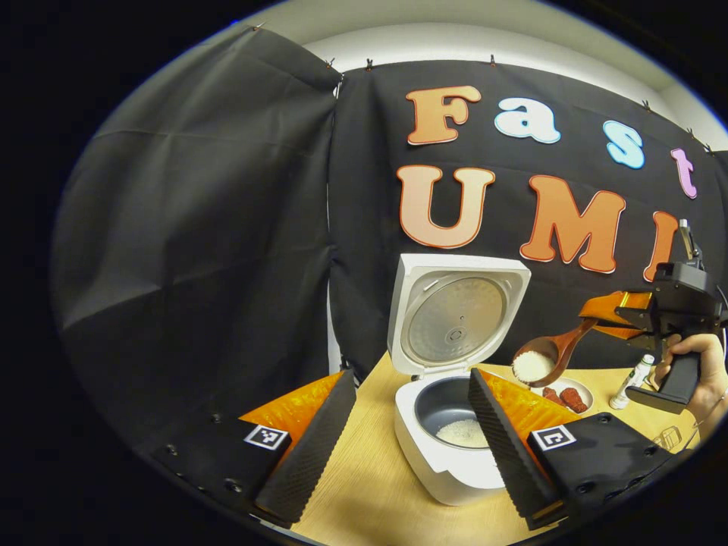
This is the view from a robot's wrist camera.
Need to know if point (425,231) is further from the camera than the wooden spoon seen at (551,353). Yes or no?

Yes.

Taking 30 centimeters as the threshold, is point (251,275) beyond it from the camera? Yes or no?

Yes.

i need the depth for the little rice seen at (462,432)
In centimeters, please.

Seen from the camera, the little rice seen at (462,432) lies at a depth of 33.1 centimeters.

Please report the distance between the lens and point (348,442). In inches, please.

Point (348,442) is at a depth of 14.5 inches.

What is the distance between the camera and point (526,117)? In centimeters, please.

From the lens, point (526,117) is about 51.8 centimeters away.

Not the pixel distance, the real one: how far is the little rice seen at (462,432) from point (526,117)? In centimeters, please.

The real-world distance between the little rice seen at (462,432) and point (526,117) is approximately 103.8 centimeters.

